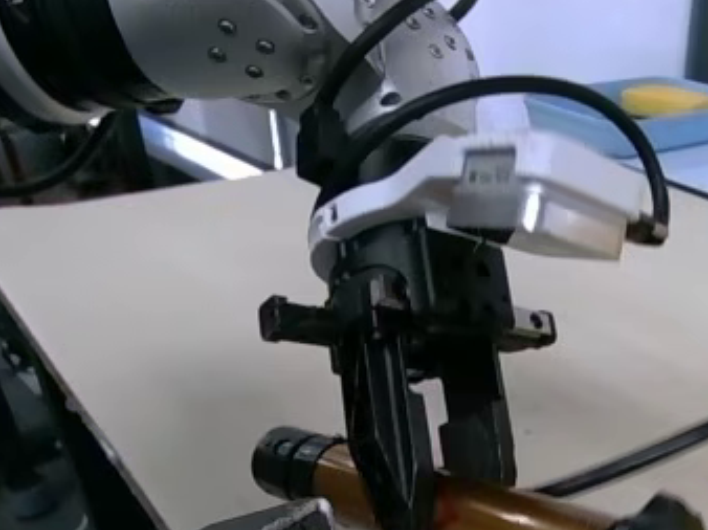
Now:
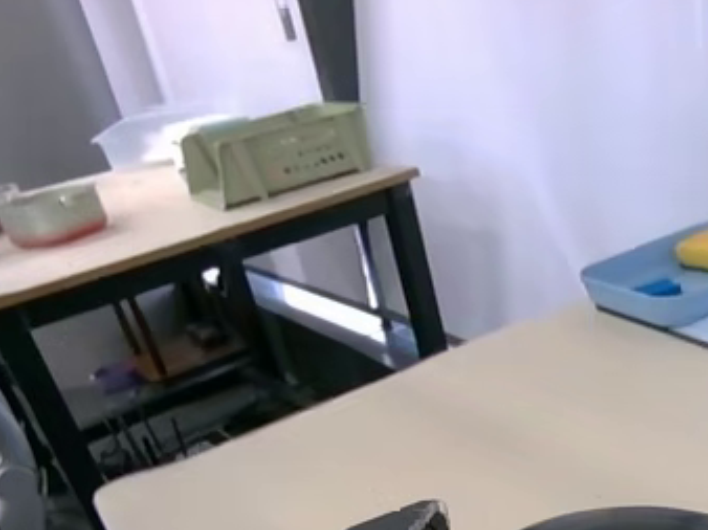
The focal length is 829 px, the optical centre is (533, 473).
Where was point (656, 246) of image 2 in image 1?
[603, 87]
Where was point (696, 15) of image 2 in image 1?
out of view
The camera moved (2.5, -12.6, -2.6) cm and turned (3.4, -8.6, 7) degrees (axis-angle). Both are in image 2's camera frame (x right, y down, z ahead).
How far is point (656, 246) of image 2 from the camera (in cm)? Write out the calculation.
In image 1: (603, 87)
Lens distortion: small
Corrected for the turn = (603, 87) rotated by (-3.4, 8.6, -7) degrees = (682, 125)
Parallax in y = 125 - 246 = -121 px
Pixels from centre = 125 - 473 = -348 px
Depth = (focal length × move down - pixels from centre × move ahead) / parallax = (829 × (-12.6) - (-348) × (-2.6)) / (-121) = (-10445.4 - 904.8) / (-121) = -11350.2 / (-121) = 93.8 cm
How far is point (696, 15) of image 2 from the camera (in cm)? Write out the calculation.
In image 1: out of view, so can't triangulate
Estimated depth ≈ 105.5 cm
